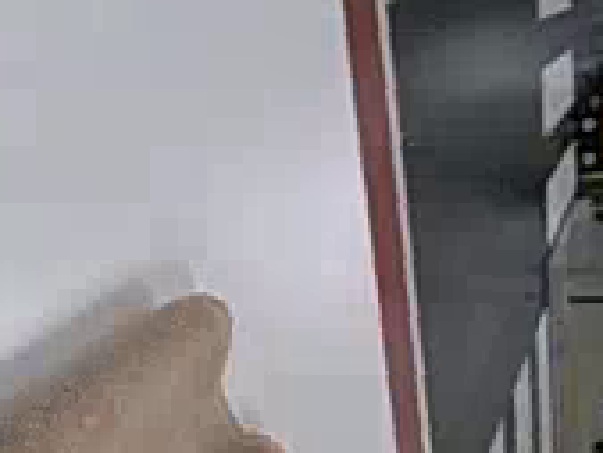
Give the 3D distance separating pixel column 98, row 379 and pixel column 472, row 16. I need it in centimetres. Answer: Around 437.5 centimetres.
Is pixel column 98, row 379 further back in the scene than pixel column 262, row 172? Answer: No.
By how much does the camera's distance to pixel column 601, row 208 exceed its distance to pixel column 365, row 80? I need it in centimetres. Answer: Around 586.6 centimetres.
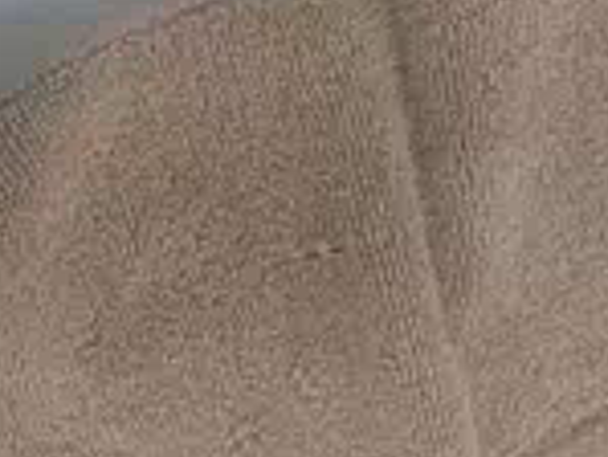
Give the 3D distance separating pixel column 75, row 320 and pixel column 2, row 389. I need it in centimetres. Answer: Around 2.9 centimetres.
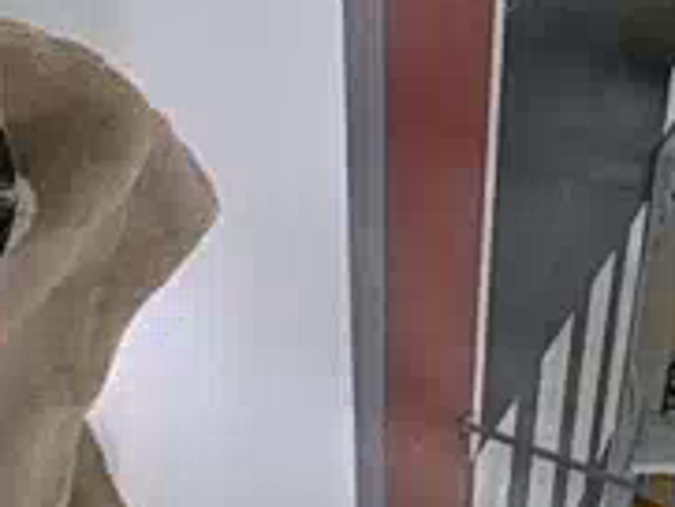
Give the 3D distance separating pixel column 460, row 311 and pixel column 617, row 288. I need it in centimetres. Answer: Around 310.5 centimetres.
